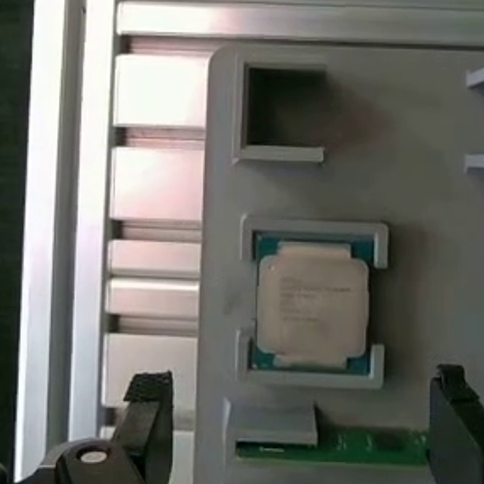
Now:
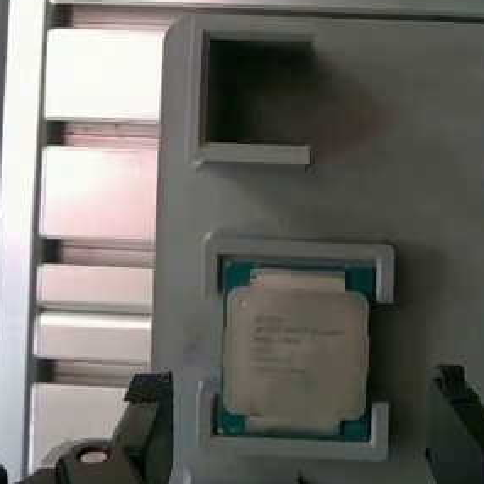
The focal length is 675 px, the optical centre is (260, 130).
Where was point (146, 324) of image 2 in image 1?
[195, 286]
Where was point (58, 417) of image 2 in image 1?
[125, 360]
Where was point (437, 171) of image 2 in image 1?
[422, 167]
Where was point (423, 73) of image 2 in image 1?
[412, 90]
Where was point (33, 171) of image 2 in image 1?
[104, 167]
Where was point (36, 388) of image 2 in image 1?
[108, 337]
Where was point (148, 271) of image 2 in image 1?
[196, 245]
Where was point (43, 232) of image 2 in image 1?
[112, 215]
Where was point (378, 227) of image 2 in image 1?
[376, 210]
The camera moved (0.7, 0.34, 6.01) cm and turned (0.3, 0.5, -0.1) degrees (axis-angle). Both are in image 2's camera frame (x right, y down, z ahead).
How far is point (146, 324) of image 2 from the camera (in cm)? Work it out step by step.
Match in image 1: (195, 286)
Lens distortion: small
Corrected for the turn = (195, 286) rotated by (-0.3, -0.5, 0.1) degrees = (189, 290)
Parallax in x = 189 − 146 = 43 px
Pixels from centre = 189 − 260 = -71 px
Depth = (focal length × move right − pixels from centre × move ahead) / parallax = (675 × 0.7 − (-71) × 6.01) / 43 = (472.5 − (-426.71)) / 43 = 899.21 / 43 = 20.9 cm
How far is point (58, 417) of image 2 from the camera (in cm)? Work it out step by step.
Match in image 1: (125, 360)
Lens distortion: small
Corrected for the turn = (125, 360) rotated by (-0.3, -0.5, 0.1) degrees = (118, 364)
Parallax in x = 118 − 58 = 60 px
Pixels from centre = 118 − 260 = -142 px
Depth = (focal length × move right − pixels from centre × move ahead) / parallax = (675 × 0.7 − (-142) × 6.01) / 60 = (472.5 − (-853.42)) / 60 = 1325.92 / 60 = 22.1 cm
